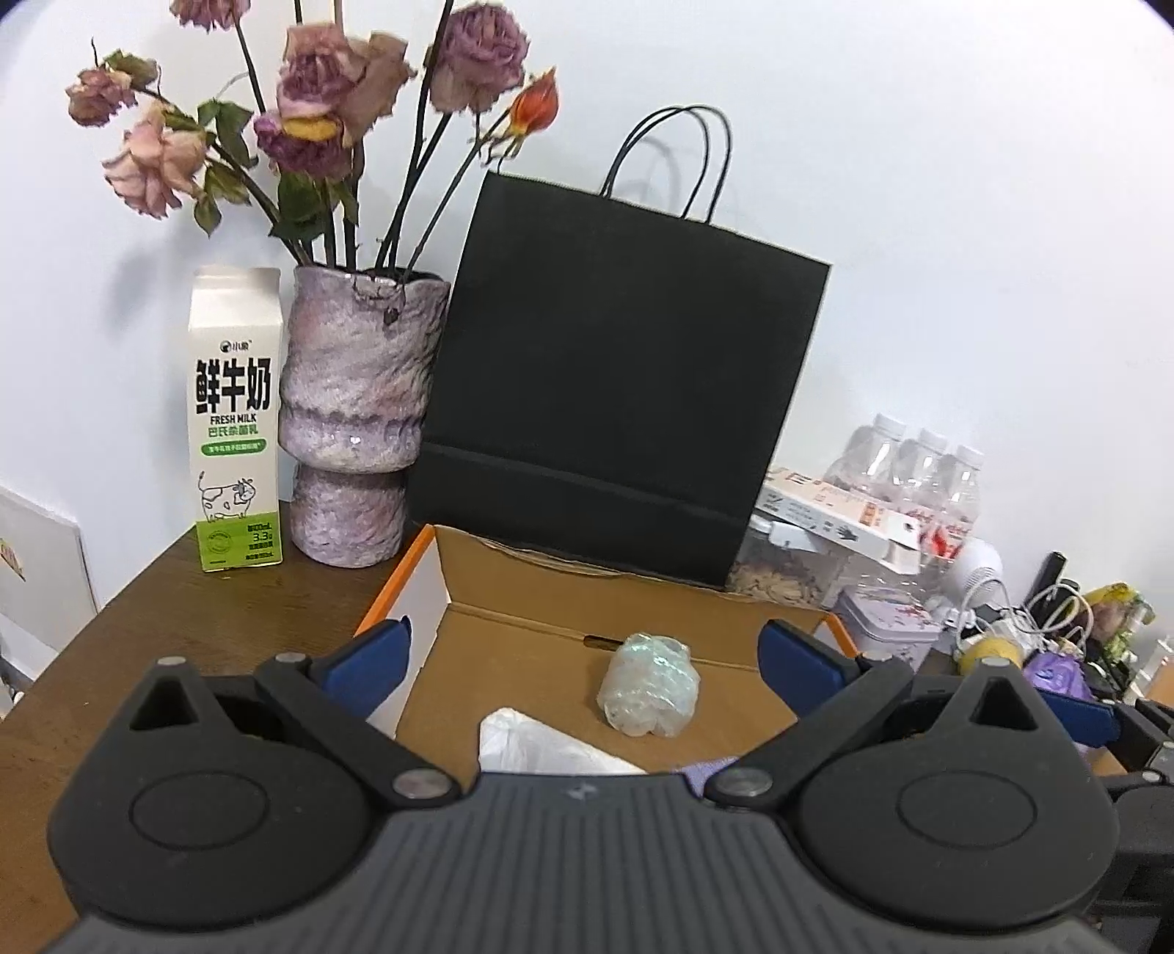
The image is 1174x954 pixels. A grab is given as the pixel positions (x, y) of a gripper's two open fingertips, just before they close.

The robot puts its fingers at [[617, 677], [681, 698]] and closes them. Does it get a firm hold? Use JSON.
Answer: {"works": false, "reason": "too_narrow"}

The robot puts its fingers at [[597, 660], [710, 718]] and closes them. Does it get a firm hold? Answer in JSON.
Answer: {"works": true}

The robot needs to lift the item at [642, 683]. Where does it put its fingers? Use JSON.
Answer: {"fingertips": [[585, 670], [711, 703]]}

